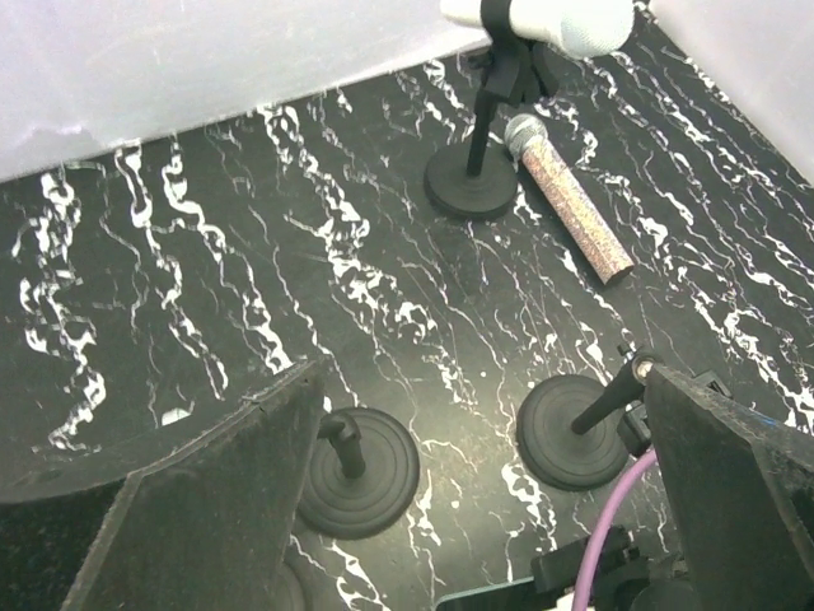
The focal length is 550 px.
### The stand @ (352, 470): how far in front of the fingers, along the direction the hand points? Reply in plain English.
About 0.105 metres along the axis.

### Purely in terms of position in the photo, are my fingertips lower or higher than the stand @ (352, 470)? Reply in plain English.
The fingertips are higher in the photo.

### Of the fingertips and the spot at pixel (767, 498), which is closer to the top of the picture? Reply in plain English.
The fingertips are closer to the top edge than the spot at pixel (767, 498).

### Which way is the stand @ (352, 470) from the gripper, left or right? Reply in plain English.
Looks like left.

